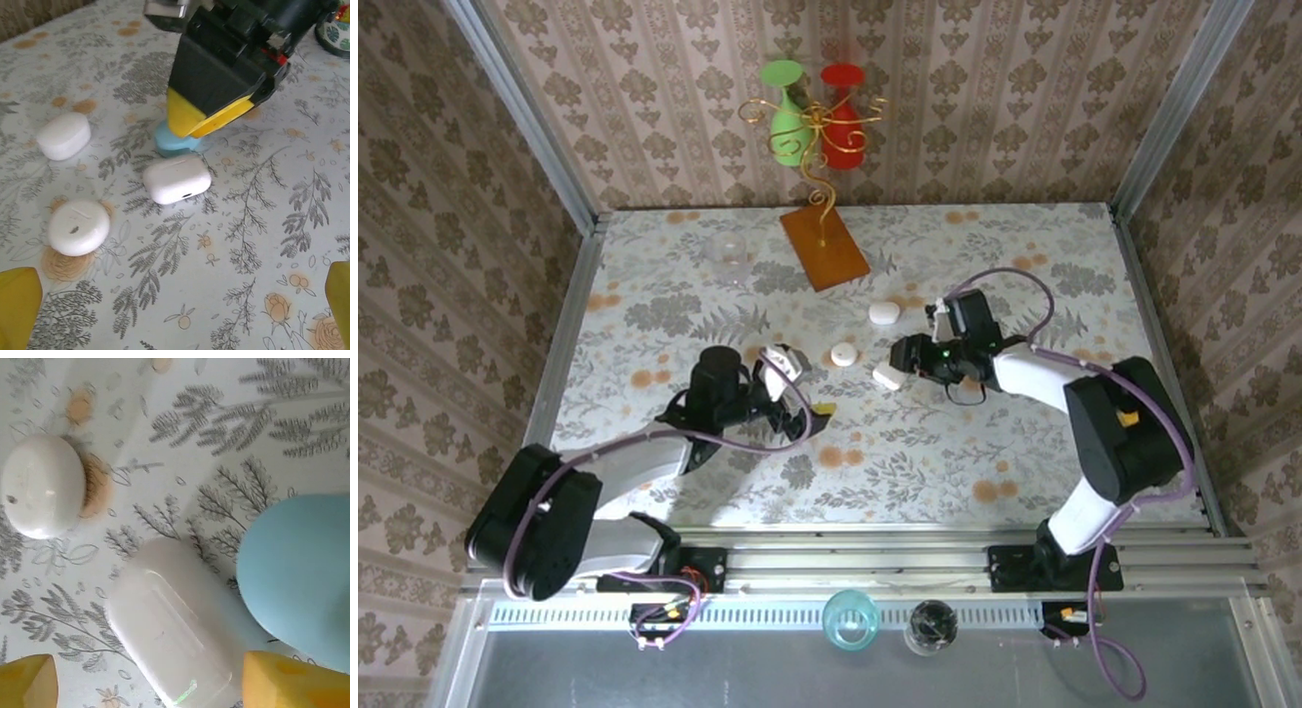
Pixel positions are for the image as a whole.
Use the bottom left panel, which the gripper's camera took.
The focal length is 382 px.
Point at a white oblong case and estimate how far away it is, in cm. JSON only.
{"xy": [170, 630], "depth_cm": 12.2}
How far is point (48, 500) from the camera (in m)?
0.164
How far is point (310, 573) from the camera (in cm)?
9.3
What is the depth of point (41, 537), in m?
0.176
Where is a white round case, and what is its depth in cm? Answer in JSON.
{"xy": [43, 485], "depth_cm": 16.4}
